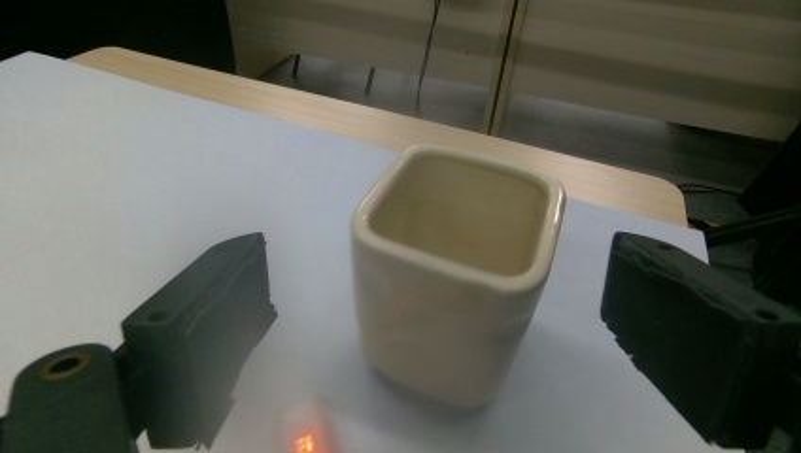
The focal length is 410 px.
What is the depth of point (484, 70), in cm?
142.7
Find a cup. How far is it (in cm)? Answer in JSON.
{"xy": [454, 274], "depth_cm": 14.8}
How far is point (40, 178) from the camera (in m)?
0.350
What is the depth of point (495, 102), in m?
1.483
